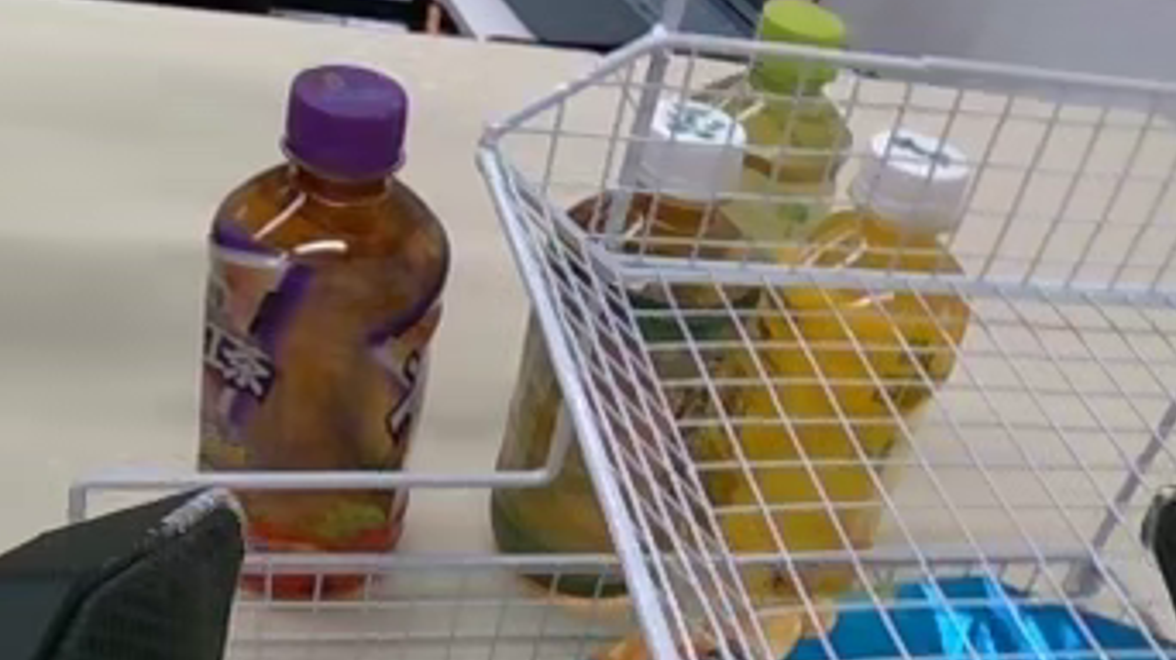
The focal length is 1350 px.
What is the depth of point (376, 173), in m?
0.334
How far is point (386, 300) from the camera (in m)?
0.341
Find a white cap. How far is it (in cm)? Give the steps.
Position in the image: (916, 177)
Endpoints: (866, 160), (968, 201)
Size in the image = sqrt((968 - 866)**2 + (201 - 160)**2) = 110 px
Physical size ~ 3.0 cm
Depth = focal length * physical size / size in the image = 1350 * 3.0 / 110 = 36.8 cm
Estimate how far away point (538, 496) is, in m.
0.399
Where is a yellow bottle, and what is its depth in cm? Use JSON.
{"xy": [847, 362], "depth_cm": 36.6}
